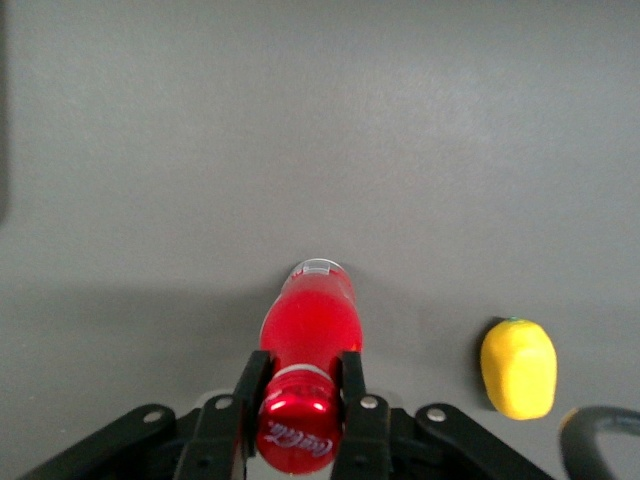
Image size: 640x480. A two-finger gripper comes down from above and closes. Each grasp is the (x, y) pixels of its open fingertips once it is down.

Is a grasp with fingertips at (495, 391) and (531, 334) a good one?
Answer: No

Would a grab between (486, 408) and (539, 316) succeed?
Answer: Yes

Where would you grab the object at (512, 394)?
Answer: [[460, 371], [558, 355]]

